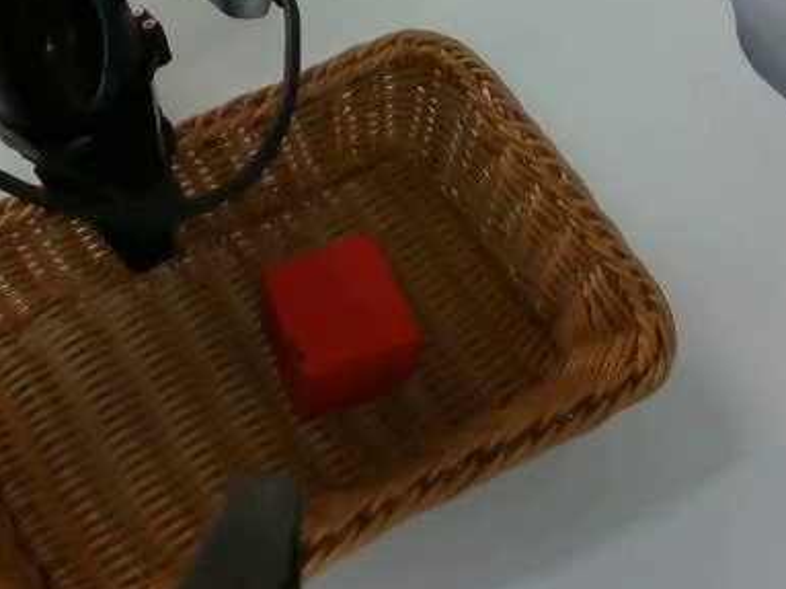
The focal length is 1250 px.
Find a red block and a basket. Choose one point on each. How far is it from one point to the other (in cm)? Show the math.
Red block: pixel (341, 325), depth ≈ 47.9 cm
Basket: pixel (62, 407), depth ≈ 51.1 cm
Difference in the image plane ≈ 11.8 cm
Depth difference = 51.1 - 47.9 = 3.2 cm
Straight-line distance = √(difference in the image plane² + depth difference²) = √(11.8² + 3.2²) = 12.2 cm
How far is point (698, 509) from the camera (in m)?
0.53
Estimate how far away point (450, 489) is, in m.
0.46
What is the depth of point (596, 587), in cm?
50.8
